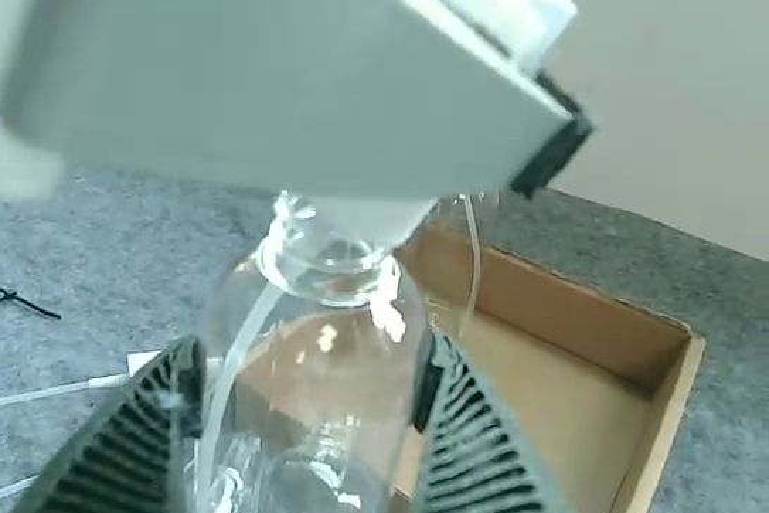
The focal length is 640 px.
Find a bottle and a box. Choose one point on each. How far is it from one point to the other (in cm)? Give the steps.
Bottle: at (320, 312), depth ≈ 10.8 cm
Box: at (594, 370), depth ≈ 32.4 cm
Difference in the image plane ≈ 14.6 cm
Depth difference = 32.4 − 10.8 = 21.6 cm
Straight-line distance = √(difference in the image plane² + depth difference²) = √(14.6² + 21.6²) = 26.1 cm
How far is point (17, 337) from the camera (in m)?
0.321
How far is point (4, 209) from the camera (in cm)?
41.5
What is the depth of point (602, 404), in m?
0.306
